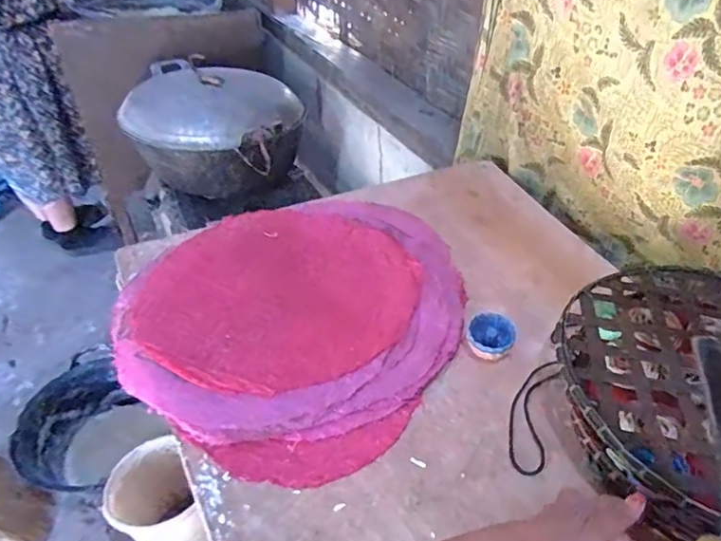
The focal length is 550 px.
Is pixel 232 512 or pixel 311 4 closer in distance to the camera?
pixel 232 512

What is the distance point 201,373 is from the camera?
2.291 ft

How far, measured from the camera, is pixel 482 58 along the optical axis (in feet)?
3.526

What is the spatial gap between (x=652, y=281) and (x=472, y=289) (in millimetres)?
254

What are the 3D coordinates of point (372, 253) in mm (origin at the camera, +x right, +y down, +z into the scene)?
(24, -24, 835)

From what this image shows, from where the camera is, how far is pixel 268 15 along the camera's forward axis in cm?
191.9

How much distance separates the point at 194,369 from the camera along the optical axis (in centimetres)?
70.4

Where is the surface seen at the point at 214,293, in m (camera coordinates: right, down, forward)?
(-0.187, 0.032, 0.806)

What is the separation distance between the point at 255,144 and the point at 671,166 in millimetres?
1025

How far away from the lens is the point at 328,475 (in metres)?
0.598

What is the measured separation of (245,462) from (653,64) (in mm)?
731

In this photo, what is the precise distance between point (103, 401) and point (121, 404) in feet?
0.168

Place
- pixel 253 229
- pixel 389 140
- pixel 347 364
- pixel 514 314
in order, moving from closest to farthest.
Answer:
pixel 347 364 → pixel 514 314 → pixel 253 229 → pixel 389 140

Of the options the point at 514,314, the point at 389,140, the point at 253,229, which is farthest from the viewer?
the point at 389,140

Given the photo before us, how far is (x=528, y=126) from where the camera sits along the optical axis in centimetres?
100.2

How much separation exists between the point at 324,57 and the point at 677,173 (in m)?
1.286

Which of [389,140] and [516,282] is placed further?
[389,140]

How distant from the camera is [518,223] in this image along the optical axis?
912mm

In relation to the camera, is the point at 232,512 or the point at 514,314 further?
the point at 514,314

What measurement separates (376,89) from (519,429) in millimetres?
1228

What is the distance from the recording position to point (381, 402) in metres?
0.650

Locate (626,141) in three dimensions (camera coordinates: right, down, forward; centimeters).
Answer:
(41.0, -19.9, 79.1)

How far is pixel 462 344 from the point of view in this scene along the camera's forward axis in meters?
0.707
